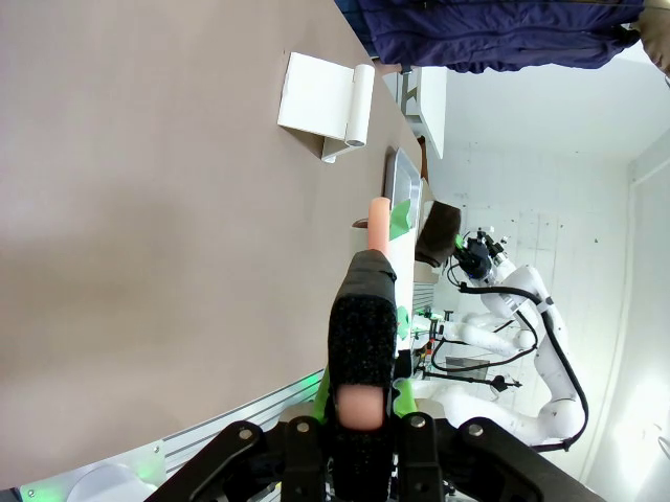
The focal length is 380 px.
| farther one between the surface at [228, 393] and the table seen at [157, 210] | surface at [228, 393] |
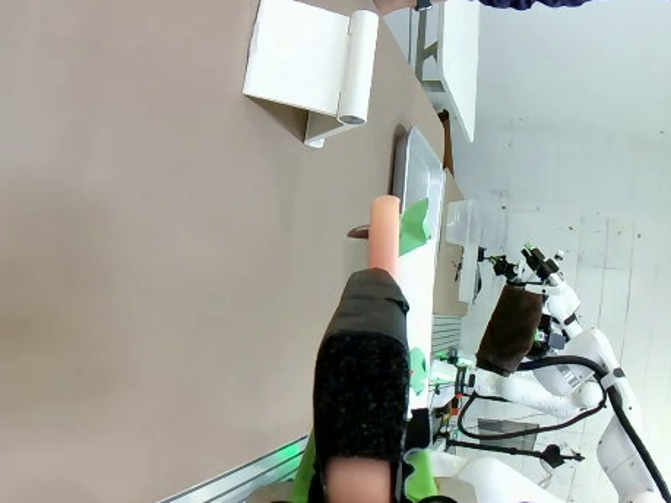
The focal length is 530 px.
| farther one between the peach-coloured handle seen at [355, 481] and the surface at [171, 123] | surface at [171, 123] |
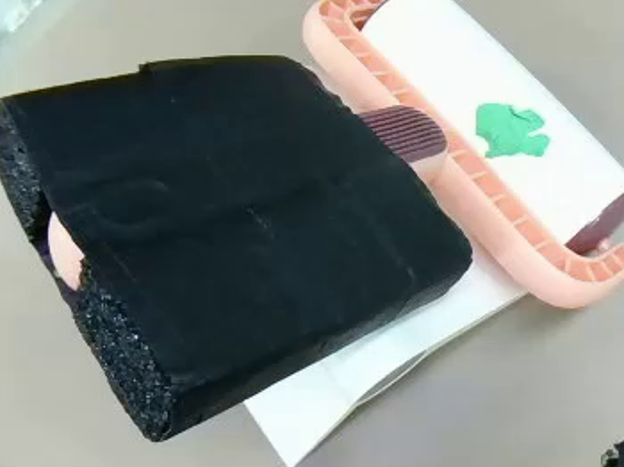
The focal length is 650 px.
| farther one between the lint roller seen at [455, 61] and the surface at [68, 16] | surface at [68, 16] |
